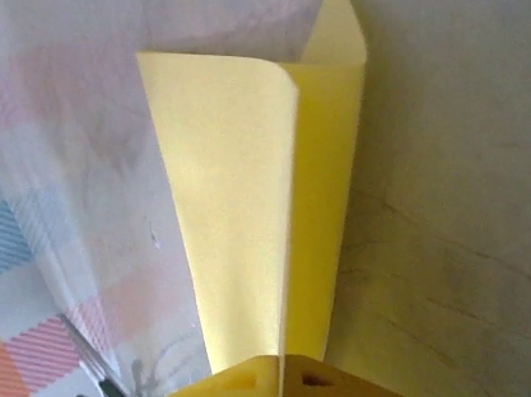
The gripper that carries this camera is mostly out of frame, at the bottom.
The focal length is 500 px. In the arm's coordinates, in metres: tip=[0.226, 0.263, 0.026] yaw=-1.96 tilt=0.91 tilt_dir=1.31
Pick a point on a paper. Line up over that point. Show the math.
Paper: pixel (240, 206)
Where the gripper would land: (339, 343)
Offset right in the image ≈ -0.027 m
Offset up in the image ≈ 0.020 m
Image right, in the arm's axes = (cos(yaw), sin(yaw)) = (cos(-1.96), sin(-1.96)) = (-0.379, -0.925)
Image up, in the arm's axes = (-sin(yaw), cos(yaw)) = (0.925, -0.379)
Move = offset right * image right + offset up * image up = -0.027 * (-0.379, -0.925) + 0.020 * (0.925, -0.379) = (0.029, 0.017) m
Goal = tip + move = (0.226, 0.263) + (0.029, 0.017) = (0.255, 0.280) m
Distance to move = sqrt(0.029^2 + 0.017^2) = 0.034 m
Lined up before moving (within 0.02 m)? 0.034 >= 0.02, so no
